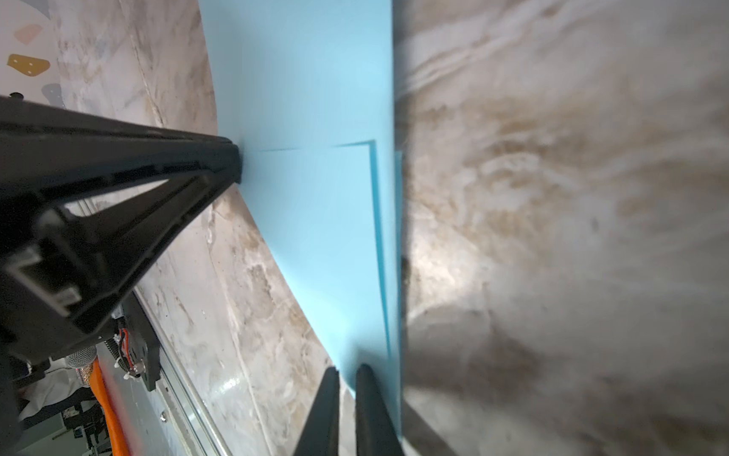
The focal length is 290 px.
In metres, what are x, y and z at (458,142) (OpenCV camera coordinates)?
(0.021, -0.018, 0.065)

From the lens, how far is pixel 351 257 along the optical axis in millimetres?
90

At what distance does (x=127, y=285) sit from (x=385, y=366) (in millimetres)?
96

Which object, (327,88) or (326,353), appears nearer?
(327,88)

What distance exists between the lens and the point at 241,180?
122 millimetres

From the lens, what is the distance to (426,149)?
0.230 ft

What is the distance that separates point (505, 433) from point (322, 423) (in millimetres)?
44

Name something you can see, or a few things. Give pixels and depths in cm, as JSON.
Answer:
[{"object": "sheet", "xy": [300, 76], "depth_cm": 8.8}]

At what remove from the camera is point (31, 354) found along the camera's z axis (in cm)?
8.2

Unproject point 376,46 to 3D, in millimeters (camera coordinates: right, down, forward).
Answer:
(3, -43, 71)

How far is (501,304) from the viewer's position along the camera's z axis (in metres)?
0.07

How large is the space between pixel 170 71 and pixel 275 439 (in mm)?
191

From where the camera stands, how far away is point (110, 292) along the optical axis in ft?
0.31

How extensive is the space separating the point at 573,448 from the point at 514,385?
14 millimetres

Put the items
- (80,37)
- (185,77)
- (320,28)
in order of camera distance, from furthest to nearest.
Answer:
(80,37)
(185,77)
(320,28)

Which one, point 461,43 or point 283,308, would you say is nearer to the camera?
point 461,43

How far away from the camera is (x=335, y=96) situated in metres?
0.08

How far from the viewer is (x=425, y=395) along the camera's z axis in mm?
84
